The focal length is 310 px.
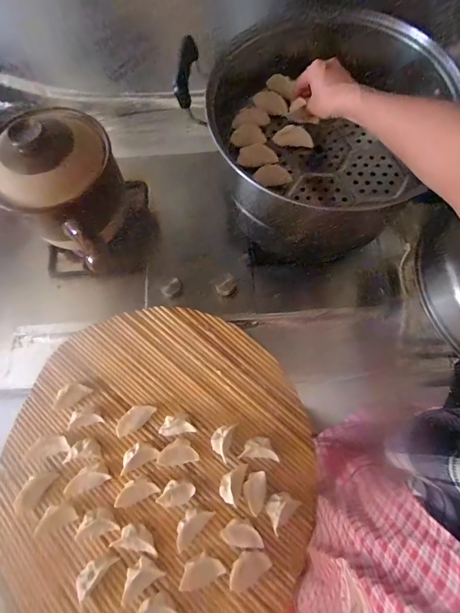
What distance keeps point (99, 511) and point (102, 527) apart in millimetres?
22

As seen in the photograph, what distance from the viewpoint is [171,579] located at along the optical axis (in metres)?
0.437

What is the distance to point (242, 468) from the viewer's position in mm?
483

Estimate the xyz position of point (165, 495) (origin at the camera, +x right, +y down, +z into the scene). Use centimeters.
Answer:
(-9.6, 28.1, 45.9)

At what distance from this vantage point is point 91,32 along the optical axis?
545 mm

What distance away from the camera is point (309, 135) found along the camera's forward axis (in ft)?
1.650

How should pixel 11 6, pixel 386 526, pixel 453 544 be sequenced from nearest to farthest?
1. pixel 453 544
2. pixel 386 526
3. pixel 11 6

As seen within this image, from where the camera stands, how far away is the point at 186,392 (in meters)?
0.533

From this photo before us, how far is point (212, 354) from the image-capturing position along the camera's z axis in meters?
0.548

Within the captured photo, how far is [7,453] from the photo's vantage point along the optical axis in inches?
21.00

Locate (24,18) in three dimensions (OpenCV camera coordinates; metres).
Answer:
(-0.346, -0.487, 0.521)

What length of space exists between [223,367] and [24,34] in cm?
68.2

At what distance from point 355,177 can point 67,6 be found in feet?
1.813

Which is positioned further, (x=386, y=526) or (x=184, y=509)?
(x=184, y=509)

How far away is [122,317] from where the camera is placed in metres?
0.571

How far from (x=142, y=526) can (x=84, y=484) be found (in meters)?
0.110

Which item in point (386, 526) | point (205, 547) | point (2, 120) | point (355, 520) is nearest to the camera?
point (386, 526)

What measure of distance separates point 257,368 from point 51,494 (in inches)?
15.24

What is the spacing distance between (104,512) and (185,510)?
0.123m

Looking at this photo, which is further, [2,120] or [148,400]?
[2,120]

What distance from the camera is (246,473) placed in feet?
1.581

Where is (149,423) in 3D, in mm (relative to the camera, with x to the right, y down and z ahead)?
(-135, 196, 515)

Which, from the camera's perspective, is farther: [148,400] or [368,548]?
[148,400]
